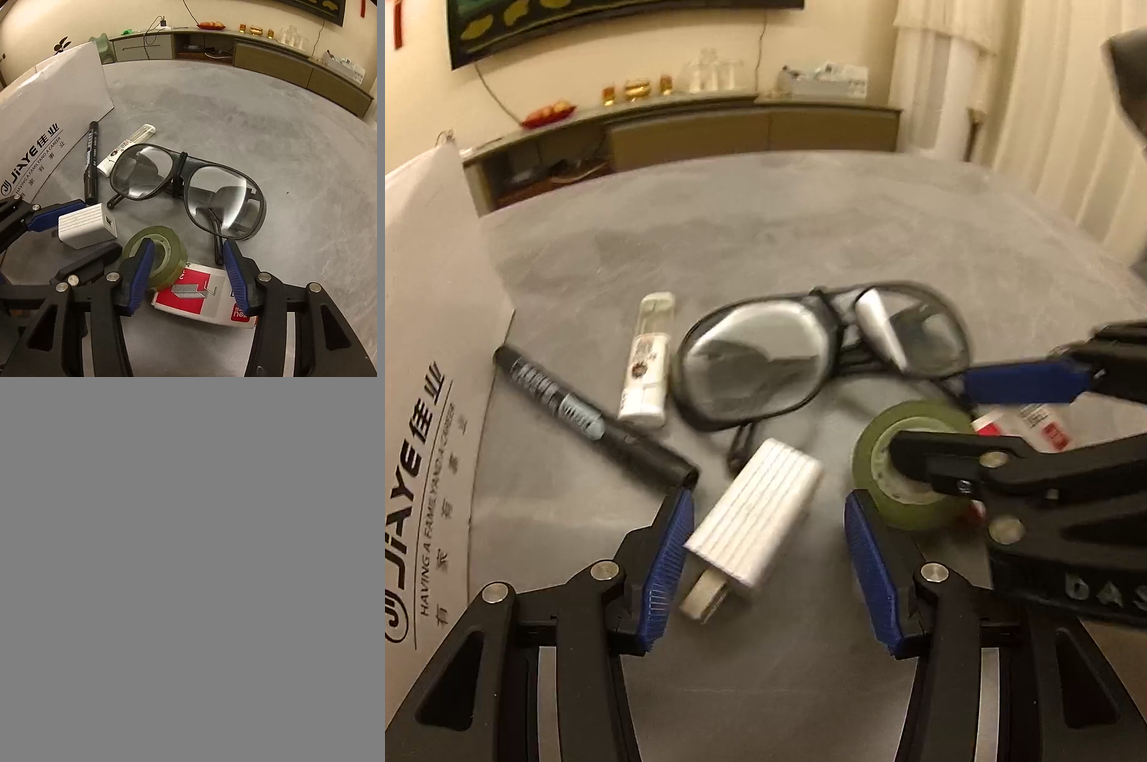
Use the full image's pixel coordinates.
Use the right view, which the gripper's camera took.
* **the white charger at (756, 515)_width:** 2 centimeters.
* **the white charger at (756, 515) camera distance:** 10 centimeters.
